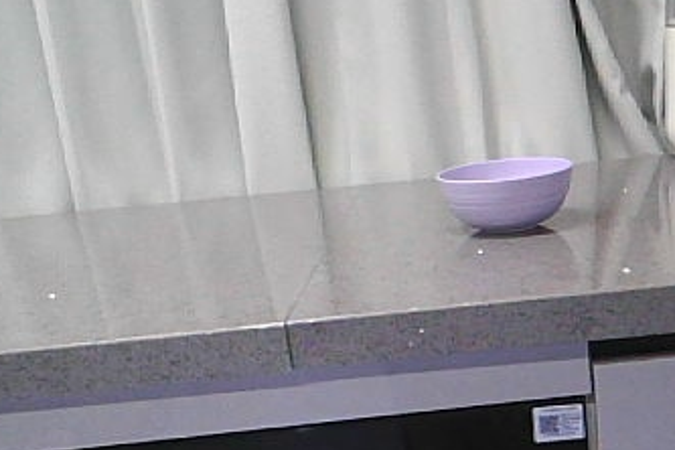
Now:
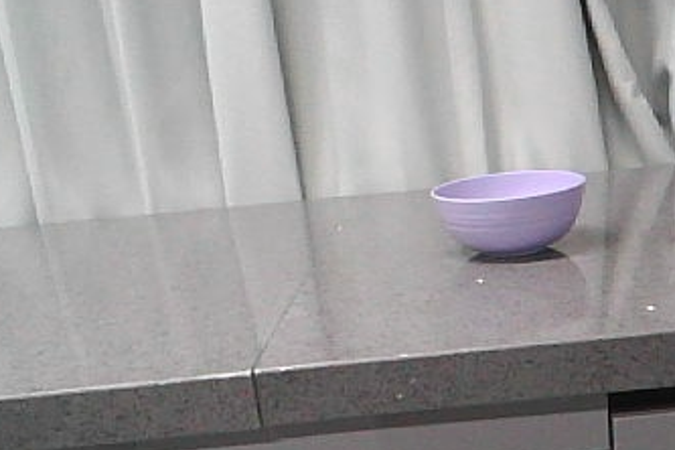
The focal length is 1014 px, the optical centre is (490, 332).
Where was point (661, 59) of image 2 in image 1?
[646, 59]
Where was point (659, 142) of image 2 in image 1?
[644, 135]
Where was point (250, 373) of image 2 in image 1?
[283, 324]
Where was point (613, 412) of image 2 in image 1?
[593, 360]
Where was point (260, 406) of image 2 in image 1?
[291, 352]
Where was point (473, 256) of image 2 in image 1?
[473, 233]
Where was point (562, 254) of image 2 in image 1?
[551, 230]
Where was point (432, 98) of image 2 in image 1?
[436, 95]
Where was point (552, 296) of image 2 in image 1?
[542, 263]
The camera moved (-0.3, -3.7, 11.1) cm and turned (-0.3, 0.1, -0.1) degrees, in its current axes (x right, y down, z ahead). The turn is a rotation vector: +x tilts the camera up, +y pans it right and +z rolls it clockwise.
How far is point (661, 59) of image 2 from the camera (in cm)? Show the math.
Match in image 1: (646, 59)
Lens distortion: small
Without the rotation = (646, 59) rotated by (0.3, -0.1, 0.1) degrees = (645, 54)
Disparity in x = 645 - 661 = -16 px
Pixels from centre = 645 - 490 = 155 px
Depth = (focal length × move right - pixels from centre × move ahead) / disparity = (1014 × (-0.3) - 155 × 11.1) / (-16) = (-304.2 - 1720.5) / (-16) = -2024.7 / (-16) = 126.5 cm
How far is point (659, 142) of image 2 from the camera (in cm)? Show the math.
Match in image 1: (644, 135)
Lens distortion: small
Without the rotation = (644, 135) rotated by (0.3, -0.1, 0.1) degrees = (643, 130)
Disparity in x = 643 - 659 = -16 px
Pixels from centre = 643 - 490 = 153 px
Depth = (focal length × move right - pixels from centre × move ahead) / disparity = (1014 × (-0.3) - 153 × 11.1) / (-16) = (-304.2 - 1698.3) / (-16) = -2002.5 / (-16) = 125.2 cm
